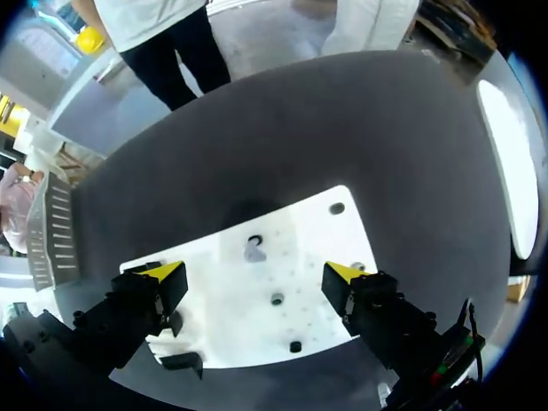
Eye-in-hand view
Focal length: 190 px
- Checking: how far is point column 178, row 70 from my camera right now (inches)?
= 20.2
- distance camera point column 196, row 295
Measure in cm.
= 16.8
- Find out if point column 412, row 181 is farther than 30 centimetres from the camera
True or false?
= False.
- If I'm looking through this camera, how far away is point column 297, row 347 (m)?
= 0.147
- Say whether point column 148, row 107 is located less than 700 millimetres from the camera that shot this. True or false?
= False.
